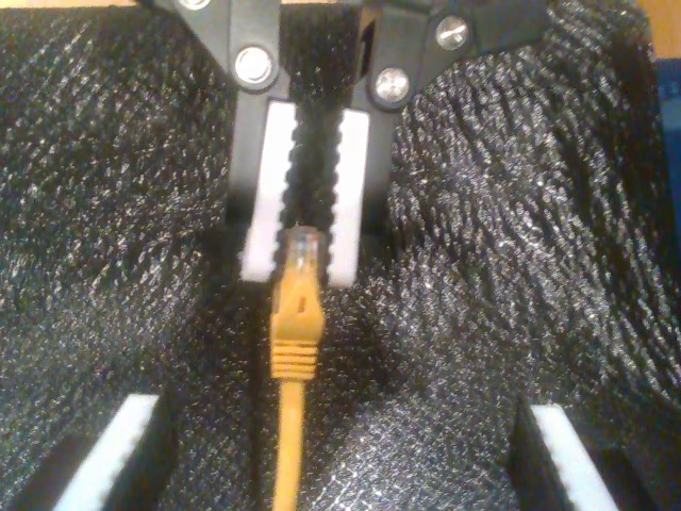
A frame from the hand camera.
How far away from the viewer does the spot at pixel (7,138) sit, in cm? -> 40.0 centimeters.
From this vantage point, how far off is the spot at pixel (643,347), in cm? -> 41.3 centimeters.
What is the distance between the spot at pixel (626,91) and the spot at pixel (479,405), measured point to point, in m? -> 0.231 meters.
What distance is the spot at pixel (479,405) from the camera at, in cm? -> 39.9 centimeters.
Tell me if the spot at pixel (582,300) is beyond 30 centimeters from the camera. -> Yep.
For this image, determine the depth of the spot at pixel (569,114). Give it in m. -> 0.429 meters.
